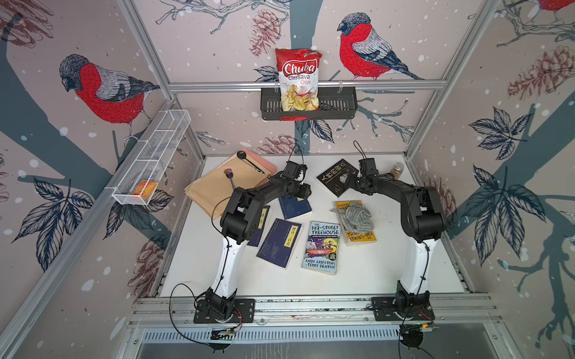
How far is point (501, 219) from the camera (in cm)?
72.7
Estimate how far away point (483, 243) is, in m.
0.796
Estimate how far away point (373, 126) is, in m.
1.176
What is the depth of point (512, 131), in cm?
68.0
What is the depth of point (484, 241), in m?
0.794
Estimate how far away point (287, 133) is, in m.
1.193
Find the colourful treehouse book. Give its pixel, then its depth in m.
(322, 239), 0.889 m
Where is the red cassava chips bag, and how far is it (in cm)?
(298, 80), 83.3 cm
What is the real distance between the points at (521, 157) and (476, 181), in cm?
15.7
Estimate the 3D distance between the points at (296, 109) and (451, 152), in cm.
69.5
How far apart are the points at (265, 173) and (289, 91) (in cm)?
44.7
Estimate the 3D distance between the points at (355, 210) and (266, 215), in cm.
37.9
